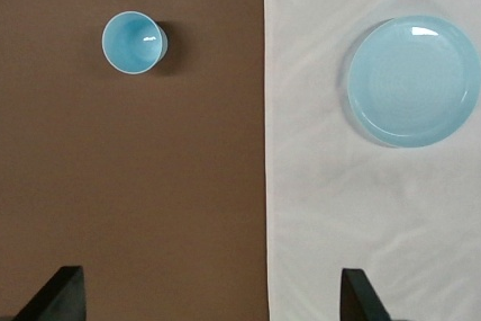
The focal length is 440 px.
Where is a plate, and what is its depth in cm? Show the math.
Pixel: (414, 72)
Edge pixels: (347, 81), (480, 81)
Apparent size = 480 - 347 = 133 px
Real size ≈ 18.5 cm
Depth = focal length · real size / apparent size = 440 · 18.5 / 133 = 61.2 cm
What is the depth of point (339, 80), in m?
0.62
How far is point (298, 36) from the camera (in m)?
0.61
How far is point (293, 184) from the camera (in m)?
0.65
